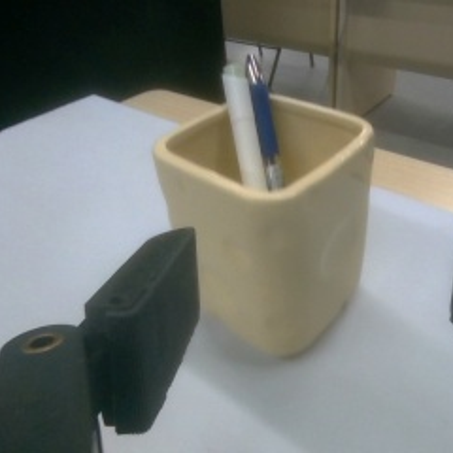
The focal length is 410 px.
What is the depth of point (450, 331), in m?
0.238
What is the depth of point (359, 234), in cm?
21.6
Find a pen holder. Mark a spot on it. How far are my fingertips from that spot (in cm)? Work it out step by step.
Where the fingertips would meet: at (322, 250), depth: about 11.2 cm
Pen holder: at (280, 240), depth: about 16.5 cm
Ahead = object depth - fingertip depth = 16.5 - 11.2 = 5.3 cm
Right of the fingertips: about -1.3 cm
Down from the fingertips: about -0.1 cm
Straight-line distance = sqrt(ahead^2 + right^2 + down^2) = sqrt(5.3^2 + (-1.3)^2 + (-0.1)^2) = 5.5 cm
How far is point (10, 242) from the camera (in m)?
0.309
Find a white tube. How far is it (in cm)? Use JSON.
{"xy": [233, 78], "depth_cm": 20.0}
